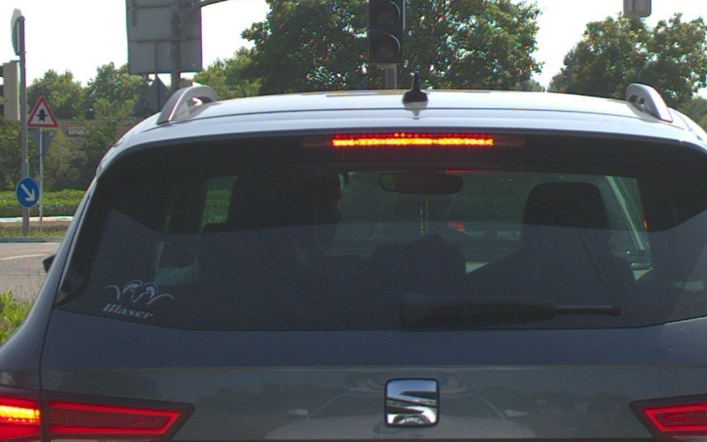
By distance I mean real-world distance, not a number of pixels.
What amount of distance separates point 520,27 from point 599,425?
64.5 meters

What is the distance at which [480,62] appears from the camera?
6767cm

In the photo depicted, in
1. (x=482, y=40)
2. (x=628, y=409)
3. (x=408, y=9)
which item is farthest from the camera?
(x=482, y=40)

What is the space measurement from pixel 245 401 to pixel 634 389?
2.16 ft

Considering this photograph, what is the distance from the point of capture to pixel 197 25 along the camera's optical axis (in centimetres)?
5214

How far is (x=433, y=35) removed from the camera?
2622 inches

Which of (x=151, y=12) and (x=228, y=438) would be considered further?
(x=151, y=12)

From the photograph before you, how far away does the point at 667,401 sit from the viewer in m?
4.02

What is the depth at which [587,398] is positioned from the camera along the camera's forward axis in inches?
155

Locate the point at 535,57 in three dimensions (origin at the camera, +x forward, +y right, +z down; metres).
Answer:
(69.23, 5.36, -4.79)

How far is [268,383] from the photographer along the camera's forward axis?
3.96m

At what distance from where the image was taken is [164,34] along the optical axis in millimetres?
53063

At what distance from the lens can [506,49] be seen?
6838 centimetres

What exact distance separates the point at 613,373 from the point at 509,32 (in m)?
64.0

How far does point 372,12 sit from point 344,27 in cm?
94

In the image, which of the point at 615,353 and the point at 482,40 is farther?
the point at 482,40

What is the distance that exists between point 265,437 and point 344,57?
6488 centimetres

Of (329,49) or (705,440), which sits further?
(329,49)

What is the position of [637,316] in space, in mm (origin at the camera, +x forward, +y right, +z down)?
(3912, 472, 157)

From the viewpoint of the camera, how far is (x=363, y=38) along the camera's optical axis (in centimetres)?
6691

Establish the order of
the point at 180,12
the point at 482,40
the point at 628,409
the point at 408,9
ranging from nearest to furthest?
the point at 628,409
the point at 180,12
the point at 408,9
the point at 482,40

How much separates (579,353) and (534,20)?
2622 inches

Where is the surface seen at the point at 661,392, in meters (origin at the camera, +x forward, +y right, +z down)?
(3.94, 0.51, 0.28)
